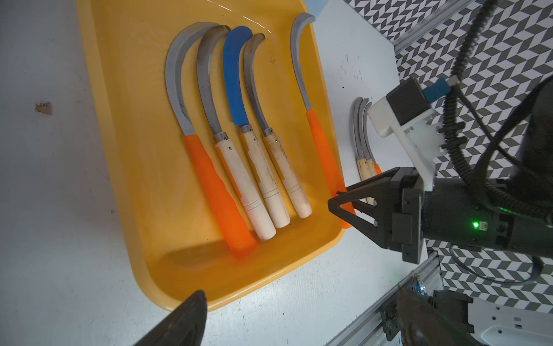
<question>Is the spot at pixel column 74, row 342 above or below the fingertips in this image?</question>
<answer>below</answer>
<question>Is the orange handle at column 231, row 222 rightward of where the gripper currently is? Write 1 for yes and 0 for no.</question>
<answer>0</answer>
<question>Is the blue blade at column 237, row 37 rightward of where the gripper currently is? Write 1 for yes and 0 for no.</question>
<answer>0</answer>
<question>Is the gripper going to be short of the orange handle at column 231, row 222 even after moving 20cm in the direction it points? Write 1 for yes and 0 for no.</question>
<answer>0</answer>
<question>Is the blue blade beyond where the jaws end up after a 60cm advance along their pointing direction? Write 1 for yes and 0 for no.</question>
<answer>0</answer>
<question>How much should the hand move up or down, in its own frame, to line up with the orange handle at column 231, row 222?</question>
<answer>5.7cm down</answer>
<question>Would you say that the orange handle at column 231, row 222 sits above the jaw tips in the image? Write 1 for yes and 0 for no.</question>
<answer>1</answer>
